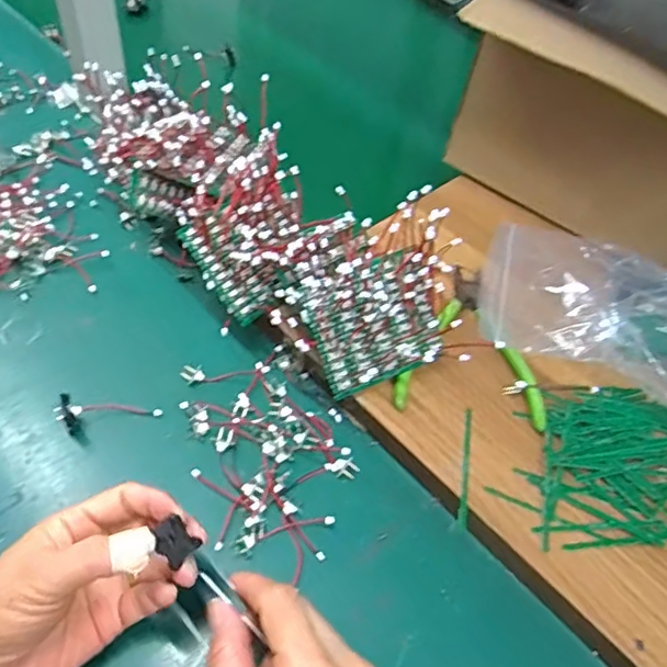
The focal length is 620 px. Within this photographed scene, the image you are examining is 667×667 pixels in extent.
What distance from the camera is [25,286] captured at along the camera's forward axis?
49.7cm

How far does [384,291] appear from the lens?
0.424 meters

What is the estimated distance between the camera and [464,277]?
1.654 feet

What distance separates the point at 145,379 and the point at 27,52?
456 millimetres

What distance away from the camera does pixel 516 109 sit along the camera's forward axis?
53.8 cm

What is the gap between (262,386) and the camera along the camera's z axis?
0.458m

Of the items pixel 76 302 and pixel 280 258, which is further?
pixel 76 302

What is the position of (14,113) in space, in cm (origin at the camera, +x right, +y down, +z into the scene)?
(-32.3, -22.3, 63.2)

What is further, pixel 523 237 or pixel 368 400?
pixel 523 237

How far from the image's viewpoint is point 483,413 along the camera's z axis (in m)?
0.436

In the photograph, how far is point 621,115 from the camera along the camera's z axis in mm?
488

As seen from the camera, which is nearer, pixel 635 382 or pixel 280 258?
pixel 280 258

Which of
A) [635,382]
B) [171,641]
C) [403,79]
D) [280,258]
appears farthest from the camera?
[403,79]

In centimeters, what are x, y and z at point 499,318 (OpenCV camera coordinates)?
(12.4, -1.1, 46.5)

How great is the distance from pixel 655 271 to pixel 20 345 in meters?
0.489

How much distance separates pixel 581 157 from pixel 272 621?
43.7 centimetres

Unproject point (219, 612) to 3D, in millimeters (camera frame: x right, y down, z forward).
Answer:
(-55, 135, 303)

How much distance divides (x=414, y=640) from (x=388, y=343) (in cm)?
18.4

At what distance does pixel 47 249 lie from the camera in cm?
51.5

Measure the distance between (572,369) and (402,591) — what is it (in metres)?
0.211

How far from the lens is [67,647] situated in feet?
1.058

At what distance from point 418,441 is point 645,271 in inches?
9.23

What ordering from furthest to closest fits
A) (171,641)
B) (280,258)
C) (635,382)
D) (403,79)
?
(403,79), (635,382), (280,258), (171,641)
